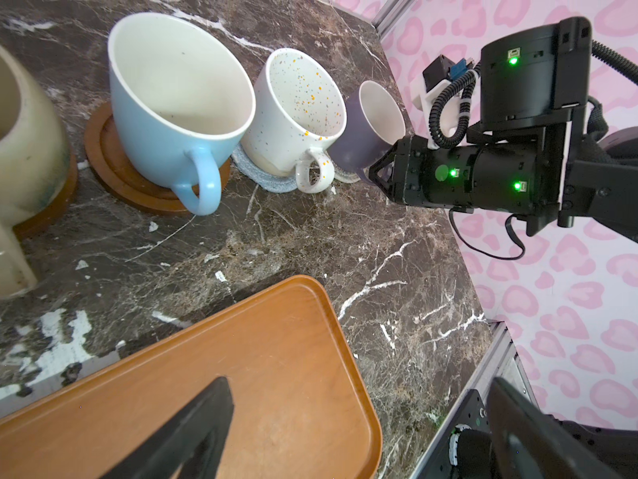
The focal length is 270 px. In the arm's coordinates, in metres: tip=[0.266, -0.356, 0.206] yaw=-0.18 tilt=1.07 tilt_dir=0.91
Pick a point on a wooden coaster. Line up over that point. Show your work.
Wooden coaster: pixel (144, 195)
Going straight down, the gripper lands at: (206, 379)
Offset right in the image ~ -0.078 m
Offset up in the image ~ 0.134 m
Image right, in the arm's axes = (cos(yaw), sin(yaw)) = (cos(-0.18), sin(-0.18)) = (0.984, -0.179)
Image up, in the arm's axes = (-sin(yaw), cos(yaw)) = (0.179, 0.984)
Move = offset right * image right + offset up * image up = -0.078 * (0.984, -0.179) + 0.134 * (0.179, 0.984) = (-0.053, 0.146) m
Target = tip + move = (0.266, -0.356) + (-0.053, 0.146) = (0.213, -0.210) m
Distance to move = sqrt((-0.053)**2 + 0.146**2) = 0.155 m
Lined up before moving (within 0.02 m)? 0.155 >= 0.02, so no
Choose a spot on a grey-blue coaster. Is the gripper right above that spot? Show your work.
Grey-blue coaster: pixel (272, 183)
Going straight down, the gripper lands at: (206, 379)
Offset right in the image ~ 0.029 m
Offset up in the image ~ 0.194 m
Image right, in the arm's axes = (cos(yaw), sin(yaw)) = (cos(-0.18), sin(-0.18)) = (0.984, -0.179)
Image up, in the arm's axes = (-sin(yaw), cos(yaw)) = (0.179, 0.984)
Move = offset right * image right + offset up * image up = 0.029 * (0.984, -0.179) + 0.194 * (0.179, 0.984) = (0.063, 0.186) m
Target = tip + move = (0.266, -0.356) + (0.063, 0.186) = (0.329, -0.170) m
Distance to move = sqrt(0.063**2 + 0.186**2) = 0.196 m
Lined up (within 0.02 m)? 0.196 >= 0.02, so no
